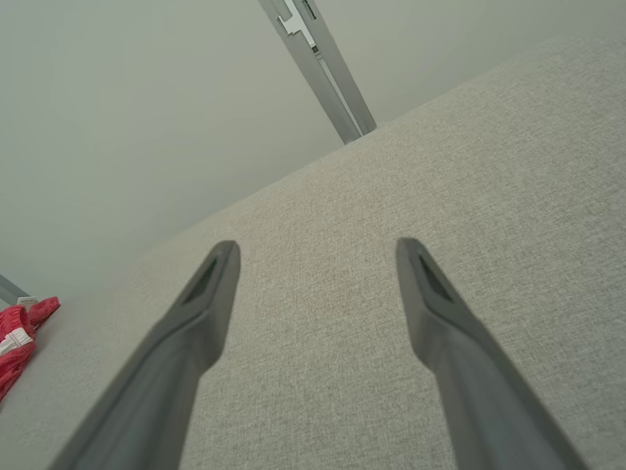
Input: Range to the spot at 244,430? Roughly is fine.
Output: 25 cm
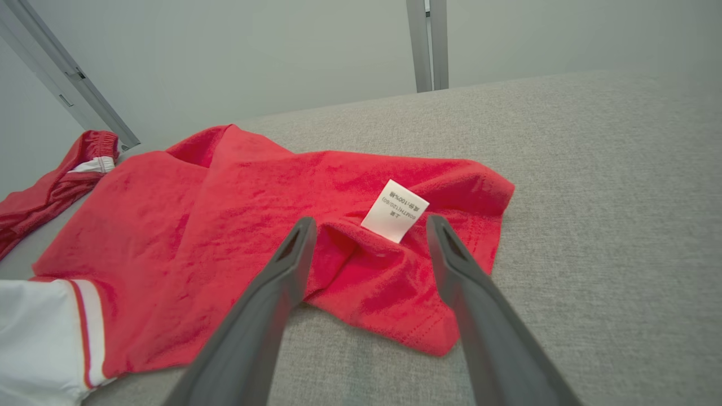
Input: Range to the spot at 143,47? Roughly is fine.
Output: 71 cm
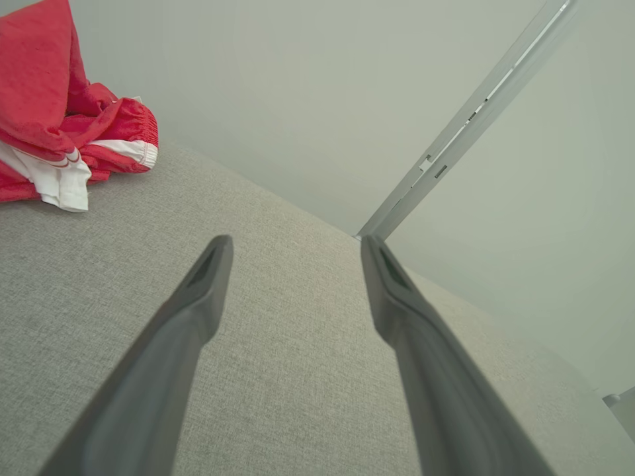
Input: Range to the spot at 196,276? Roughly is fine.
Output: 9 cm
